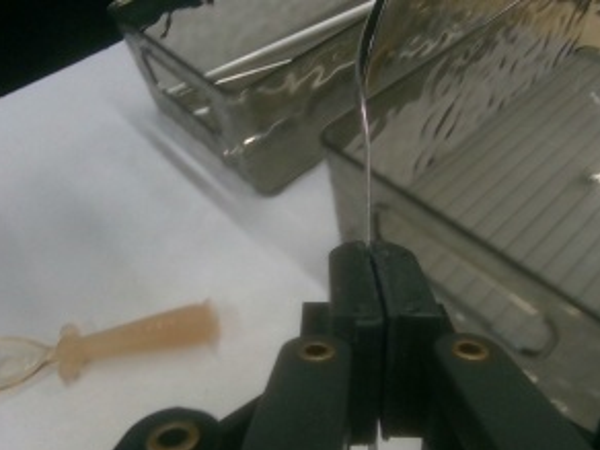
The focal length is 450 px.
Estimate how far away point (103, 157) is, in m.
0.319
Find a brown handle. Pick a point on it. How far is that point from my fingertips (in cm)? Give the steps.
Where the fingertips would meet: at (363, 273), depth ≈ 11.2 cm
Brown handle: at (185, 325), depth ≈ 21.3 cm
Ahead = object depth - fingertip depth = 21.3 - 11.2 = 10.1 cm
Right of the fingertips ≈ -7.7 cm
Down from the fingertips ≈ 3.1 cm
Distance = √(ahead² + right² + down²) = √(10.1² + (-7.7)² + 3.1²) = 13.1 cm
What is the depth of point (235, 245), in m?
0.258
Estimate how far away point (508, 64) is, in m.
0.274
